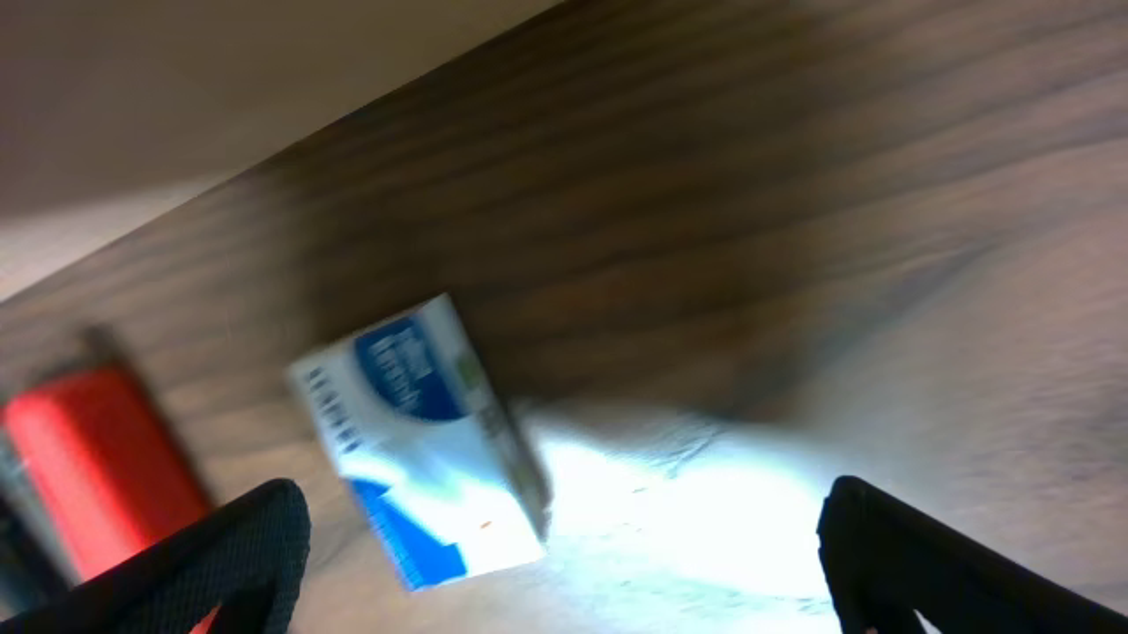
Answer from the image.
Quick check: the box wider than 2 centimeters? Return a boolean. True
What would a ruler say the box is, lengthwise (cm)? 5.1 centimeters
